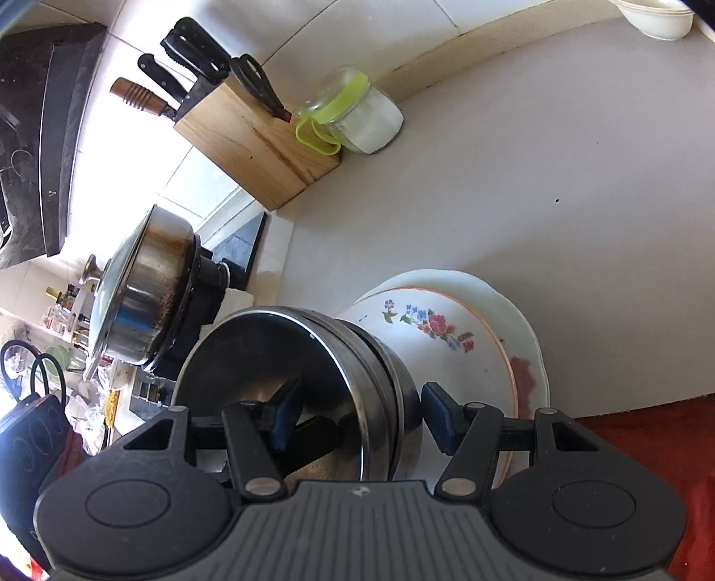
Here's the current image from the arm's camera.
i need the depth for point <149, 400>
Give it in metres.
0.582 metres.
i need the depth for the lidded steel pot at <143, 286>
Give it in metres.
0.375 metres.
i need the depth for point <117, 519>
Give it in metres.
0.038 metres.
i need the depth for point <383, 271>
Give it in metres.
0.288 metres.
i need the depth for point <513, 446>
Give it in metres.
0.085 metres.
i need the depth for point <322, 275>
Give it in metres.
0.348 metres.
